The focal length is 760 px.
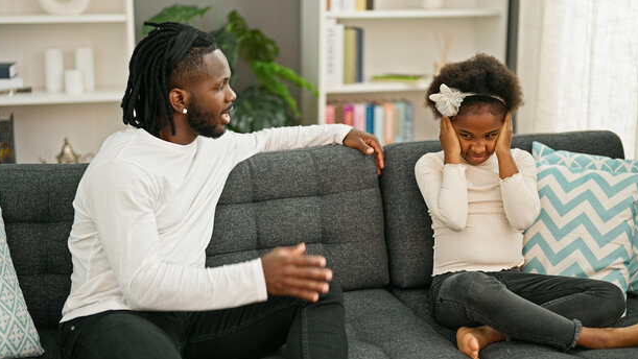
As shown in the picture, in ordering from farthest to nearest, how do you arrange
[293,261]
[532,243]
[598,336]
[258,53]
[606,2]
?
1. [258,53]
2. [606,2]
3. [532,243]
4. [598,336]
5. [293,261]

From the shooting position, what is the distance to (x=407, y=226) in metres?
2.17

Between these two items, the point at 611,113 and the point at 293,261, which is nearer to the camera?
the point at 293,261

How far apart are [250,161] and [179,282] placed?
0.59 metres

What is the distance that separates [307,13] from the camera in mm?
3802

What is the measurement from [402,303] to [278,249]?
0.68 m

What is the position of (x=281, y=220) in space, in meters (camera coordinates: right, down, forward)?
(-0.10, 0.11, 2.06)

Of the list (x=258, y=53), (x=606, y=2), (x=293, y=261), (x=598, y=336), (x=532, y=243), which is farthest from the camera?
(x=258, y=53)

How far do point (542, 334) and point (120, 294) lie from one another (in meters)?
0.98

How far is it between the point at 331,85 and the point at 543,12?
3.43 feet

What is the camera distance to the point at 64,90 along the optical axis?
3461 mm

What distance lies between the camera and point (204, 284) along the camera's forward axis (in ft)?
5.11

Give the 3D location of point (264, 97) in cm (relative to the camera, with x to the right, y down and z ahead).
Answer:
(-26, -39, 362)

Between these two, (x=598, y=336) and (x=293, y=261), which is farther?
(x=598, y=336)

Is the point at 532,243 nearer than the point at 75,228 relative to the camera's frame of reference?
No

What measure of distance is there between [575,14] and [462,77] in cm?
141

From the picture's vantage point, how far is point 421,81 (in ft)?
12.5

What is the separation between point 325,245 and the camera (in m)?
2.13

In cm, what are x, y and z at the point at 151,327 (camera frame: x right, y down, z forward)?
(-35, 31, 157)

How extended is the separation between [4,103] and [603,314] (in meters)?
2.54

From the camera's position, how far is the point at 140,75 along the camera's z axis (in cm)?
178

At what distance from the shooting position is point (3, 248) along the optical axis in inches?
71.5

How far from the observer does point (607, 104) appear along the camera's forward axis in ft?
10.1
